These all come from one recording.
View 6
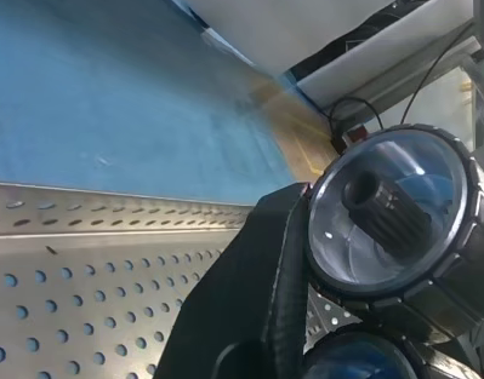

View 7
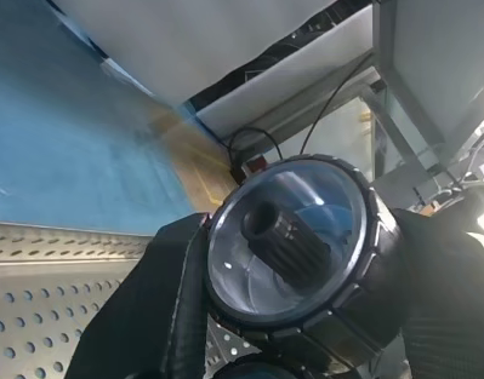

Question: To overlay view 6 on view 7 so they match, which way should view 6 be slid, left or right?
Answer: left

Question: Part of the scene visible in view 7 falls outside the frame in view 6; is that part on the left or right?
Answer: right

